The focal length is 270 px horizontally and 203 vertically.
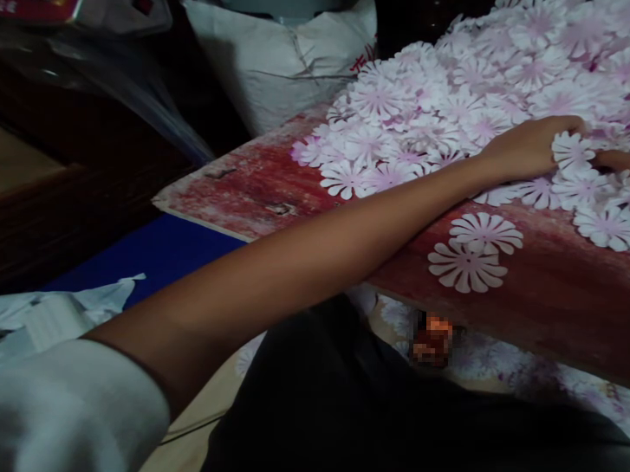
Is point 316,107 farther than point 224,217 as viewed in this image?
Yes

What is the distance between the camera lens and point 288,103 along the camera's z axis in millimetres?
489

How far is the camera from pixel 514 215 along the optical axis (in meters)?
0.210

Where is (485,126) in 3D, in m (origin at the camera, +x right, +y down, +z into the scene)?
(0.185, -0.163, 0.257)

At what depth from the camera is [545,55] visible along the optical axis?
21.7cm

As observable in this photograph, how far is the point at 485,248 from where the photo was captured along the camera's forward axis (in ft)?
0.606

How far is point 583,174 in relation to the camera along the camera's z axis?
19.0 cm

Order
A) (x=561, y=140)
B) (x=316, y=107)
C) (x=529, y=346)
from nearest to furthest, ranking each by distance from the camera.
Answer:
1. (x=529, y=346)
2. (x=561, y=140)
3. (x=316, y=107)

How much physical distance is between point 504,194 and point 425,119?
0.449 ft

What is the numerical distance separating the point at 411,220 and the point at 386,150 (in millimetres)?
137

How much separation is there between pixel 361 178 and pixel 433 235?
4.22 inches

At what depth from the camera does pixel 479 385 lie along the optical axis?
1.591 ft

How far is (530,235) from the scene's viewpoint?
19.4 cm

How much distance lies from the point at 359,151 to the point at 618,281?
26.4 cm

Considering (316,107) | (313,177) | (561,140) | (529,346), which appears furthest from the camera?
(316,107)

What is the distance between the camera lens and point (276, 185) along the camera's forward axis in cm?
28.9

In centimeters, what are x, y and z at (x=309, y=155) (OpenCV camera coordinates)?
(-0.6, -11.4, 29.9)

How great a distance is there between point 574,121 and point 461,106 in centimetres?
12.0

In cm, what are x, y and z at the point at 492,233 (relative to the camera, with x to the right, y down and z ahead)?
(14.8, -0.2, 20.1)

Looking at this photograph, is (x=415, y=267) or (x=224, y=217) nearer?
(x=415, y=267)

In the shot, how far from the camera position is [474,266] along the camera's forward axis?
0.598ft

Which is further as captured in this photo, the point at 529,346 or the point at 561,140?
the point at 561,140

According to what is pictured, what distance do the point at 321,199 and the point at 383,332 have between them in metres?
0.488
